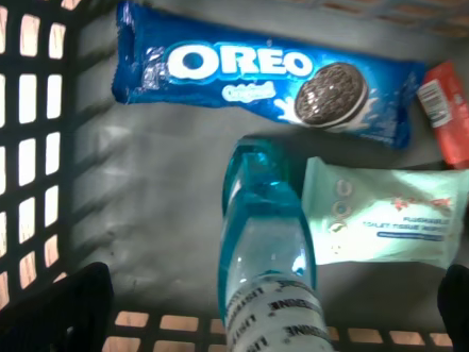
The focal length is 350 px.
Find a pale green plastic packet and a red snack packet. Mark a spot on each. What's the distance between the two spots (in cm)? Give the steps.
Pale green plastic packet: at (385, 214), depth ≈ 23.9 cm
Red snack packet: at (439, 93), depth ≈ 24.5 cm
Gap in the image plane ≈ 9.5 cm
Depth gap = 24.5 - 23.9 = 0.6 cm
Straight-line distance = sqrt(gap in the image plane^2 + depth gap^2) = sqrt(9.5^2 + 0.6^2) = 9.5 cm
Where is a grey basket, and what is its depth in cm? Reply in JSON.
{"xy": [76, 182], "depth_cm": 23.5}
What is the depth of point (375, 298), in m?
0.285
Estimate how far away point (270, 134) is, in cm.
24.8
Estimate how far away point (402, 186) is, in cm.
24.5
